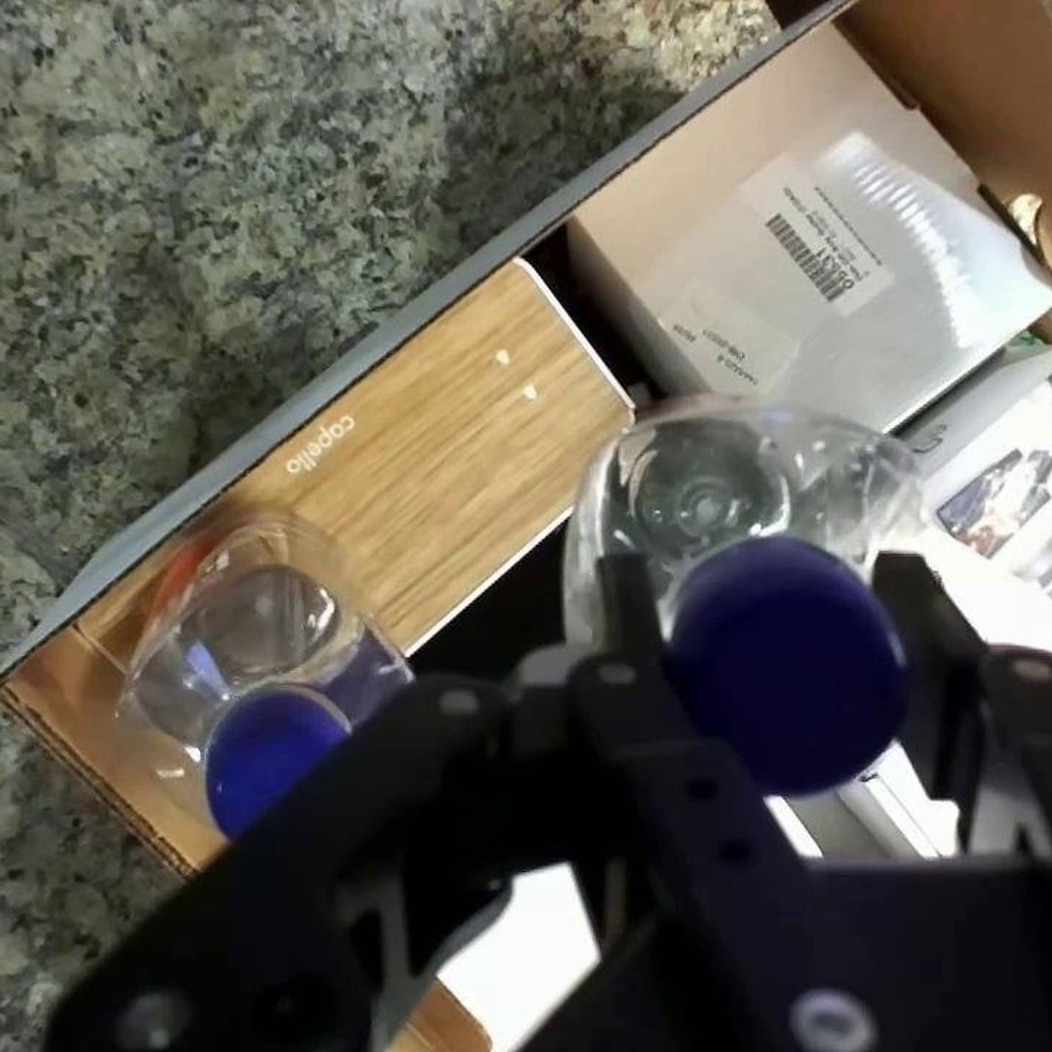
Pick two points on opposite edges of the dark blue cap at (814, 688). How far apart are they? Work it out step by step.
Actual size ≈ 3.5 cm
Endpoints: (695, 569), (881, 755)
Size in the image = √((881 − 695)² + (755 − 569)²) = 263 px
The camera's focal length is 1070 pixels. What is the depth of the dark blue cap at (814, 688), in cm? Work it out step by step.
Depth = focal length × actual size / size in the image = 1070 × 3.5 / 263 = 14.2 cm
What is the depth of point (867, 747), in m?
0.143
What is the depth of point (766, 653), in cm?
14.2
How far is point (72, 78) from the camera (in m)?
0.490
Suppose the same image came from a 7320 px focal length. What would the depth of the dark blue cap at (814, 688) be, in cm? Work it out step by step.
Depth = focal length × actual size / size in the image = 7320 × 3.5 / 263 = 97.4 cm
